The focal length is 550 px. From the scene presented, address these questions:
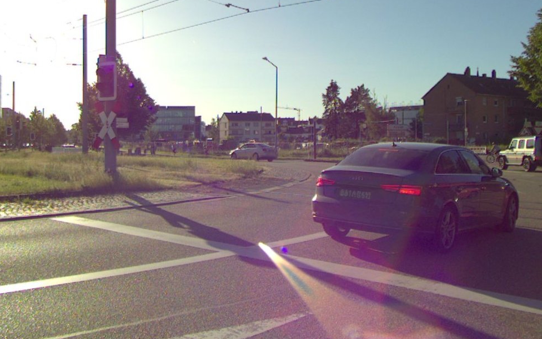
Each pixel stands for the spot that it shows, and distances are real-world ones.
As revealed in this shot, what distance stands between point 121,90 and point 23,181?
65.5 metres

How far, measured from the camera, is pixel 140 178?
46.7 feet

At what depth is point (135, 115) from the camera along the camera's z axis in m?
75.8

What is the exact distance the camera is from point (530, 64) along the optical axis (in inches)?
1481

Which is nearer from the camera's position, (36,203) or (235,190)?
(36,203)

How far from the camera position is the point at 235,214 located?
1019 centimetres

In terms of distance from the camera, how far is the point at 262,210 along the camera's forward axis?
35.4 feet

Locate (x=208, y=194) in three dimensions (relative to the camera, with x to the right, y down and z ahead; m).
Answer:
(-1.51, 0.57, 13.05)

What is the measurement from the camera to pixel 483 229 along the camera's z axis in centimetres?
938

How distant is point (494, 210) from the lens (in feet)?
30.7

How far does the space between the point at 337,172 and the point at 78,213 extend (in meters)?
4.97

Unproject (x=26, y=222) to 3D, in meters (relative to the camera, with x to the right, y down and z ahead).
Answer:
(-3.93, 0.85, 8.37)

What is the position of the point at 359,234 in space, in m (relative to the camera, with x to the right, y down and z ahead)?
(1.24, 0.91, 8.50)

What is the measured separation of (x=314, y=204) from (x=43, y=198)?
6096 millimetres

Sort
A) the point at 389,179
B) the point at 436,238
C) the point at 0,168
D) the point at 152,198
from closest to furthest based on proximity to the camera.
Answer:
the point at 389,179 → the point at 436,238 → the point at 152,198 → the point at 0,168

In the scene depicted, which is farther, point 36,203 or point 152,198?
point 152,198

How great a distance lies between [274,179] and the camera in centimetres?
1737

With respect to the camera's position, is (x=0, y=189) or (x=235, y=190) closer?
(x=0, y=189)

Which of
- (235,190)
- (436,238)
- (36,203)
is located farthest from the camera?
(235,190)

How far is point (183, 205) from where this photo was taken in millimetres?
10949

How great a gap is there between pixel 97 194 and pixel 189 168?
8.85 meters

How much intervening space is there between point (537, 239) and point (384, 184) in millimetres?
3044

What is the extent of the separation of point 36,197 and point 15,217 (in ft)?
8.16
